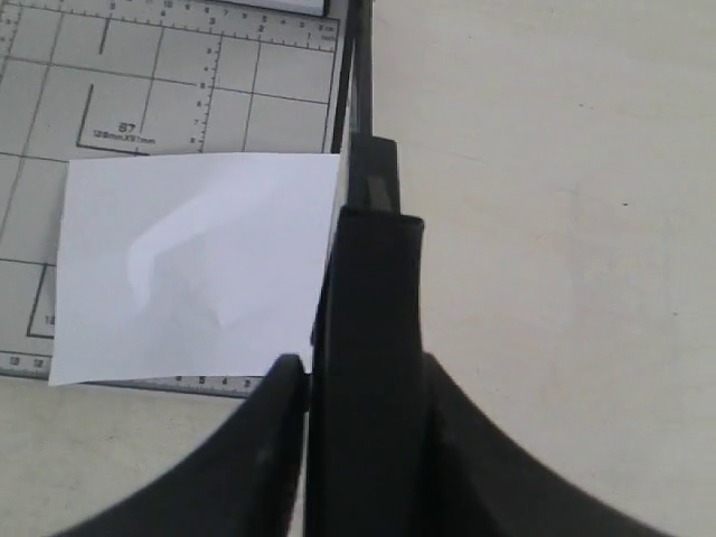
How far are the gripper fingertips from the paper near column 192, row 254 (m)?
I'd put it at 0.159m.
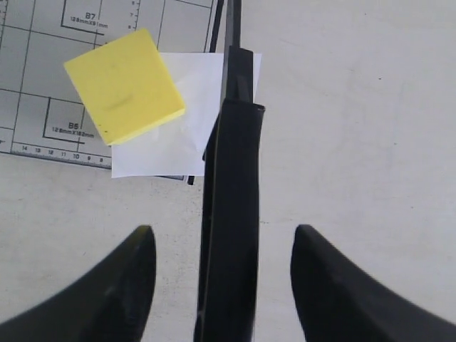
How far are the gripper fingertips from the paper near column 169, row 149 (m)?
I'd put it at 0.189m.
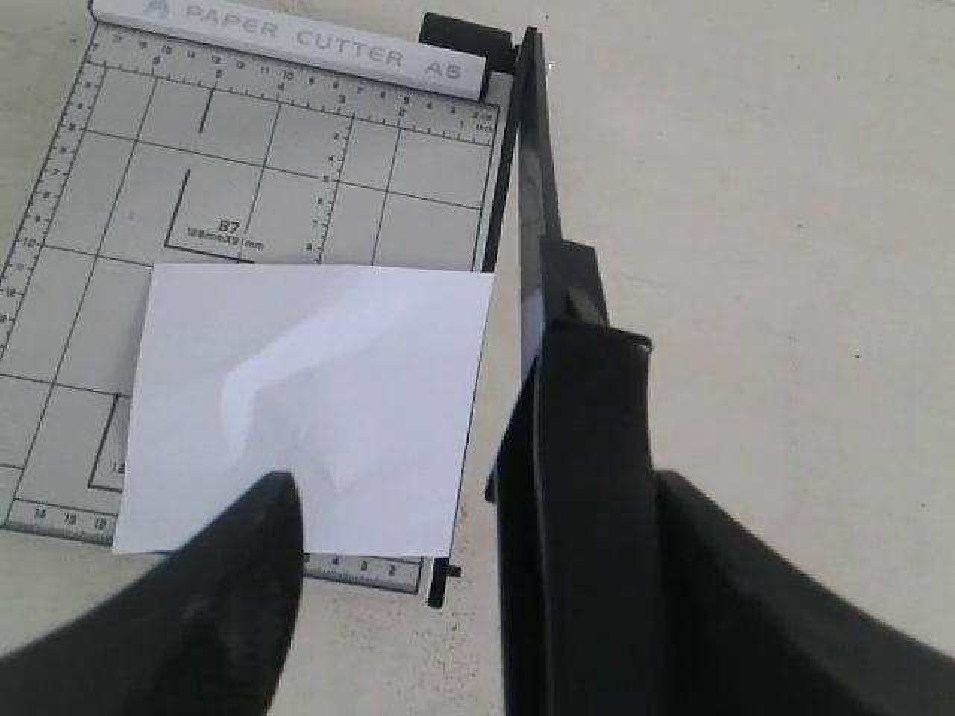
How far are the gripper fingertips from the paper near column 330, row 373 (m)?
I'd put it at 0.160m.
